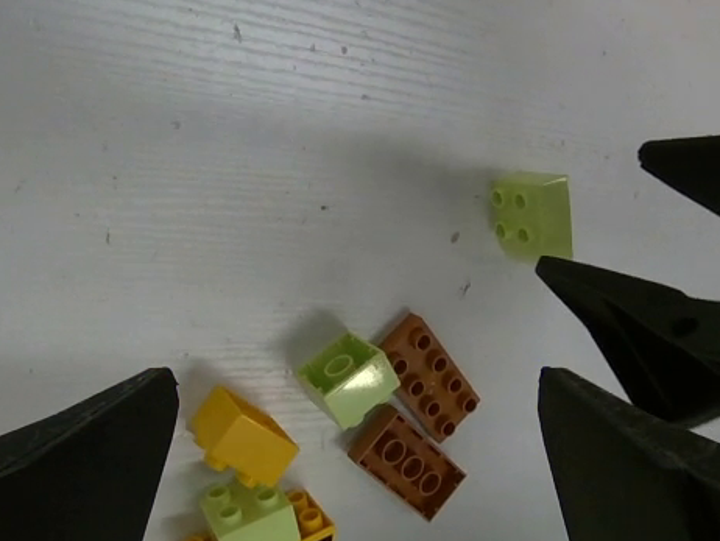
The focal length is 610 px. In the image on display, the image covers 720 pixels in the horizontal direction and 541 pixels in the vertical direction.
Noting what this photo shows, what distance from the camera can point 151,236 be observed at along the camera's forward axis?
0.227m

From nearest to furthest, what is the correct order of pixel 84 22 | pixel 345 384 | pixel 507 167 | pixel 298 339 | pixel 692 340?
pixel 692 340 < pixel 84 22 < pixel 345 384 < pixel 298 339 < pixel 507 167

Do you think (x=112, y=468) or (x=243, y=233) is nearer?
(x=112, y=468)

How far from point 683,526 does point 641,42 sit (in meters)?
0.315

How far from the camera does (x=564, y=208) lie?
0.921 ft

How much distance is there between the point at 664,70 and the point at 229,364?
0.928ft

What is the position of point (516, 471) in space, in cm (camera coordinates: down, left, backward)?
(11.7, -9.1, -34.6)

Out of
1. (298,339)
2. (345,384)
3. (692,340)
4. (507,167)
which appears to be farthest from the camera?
(507,167)

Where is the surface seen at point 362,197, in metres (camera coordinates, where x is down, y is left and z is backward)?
(-0.031, -0.001, -0.265)

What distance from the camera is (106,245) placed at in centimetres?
22.0

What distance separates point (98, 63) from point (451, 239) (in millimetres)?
163

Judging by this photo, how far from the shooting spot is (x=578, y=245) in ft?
1.095

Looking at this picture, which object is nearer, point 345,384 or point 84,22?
point 84,22

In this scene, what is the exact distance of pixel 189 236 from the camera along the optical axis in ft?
0.766

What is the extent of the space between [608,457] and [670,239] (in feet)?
1.027

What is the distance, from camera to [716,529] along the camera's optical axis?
67 millimetres

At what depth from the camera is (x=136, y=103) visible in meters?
0.217

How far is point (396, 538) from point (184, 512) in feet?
0.385

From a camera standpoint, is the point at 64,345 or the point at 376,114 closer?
the point at 64,345

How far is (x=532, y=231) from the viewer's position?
0.920 feet

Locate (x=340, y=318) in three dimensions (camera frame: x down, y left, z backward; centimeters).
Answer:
(2.2, 0.9, -27.1)

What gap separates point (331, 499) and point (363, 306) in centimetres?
9.6

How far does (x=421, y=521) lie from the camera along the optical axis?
0.318m
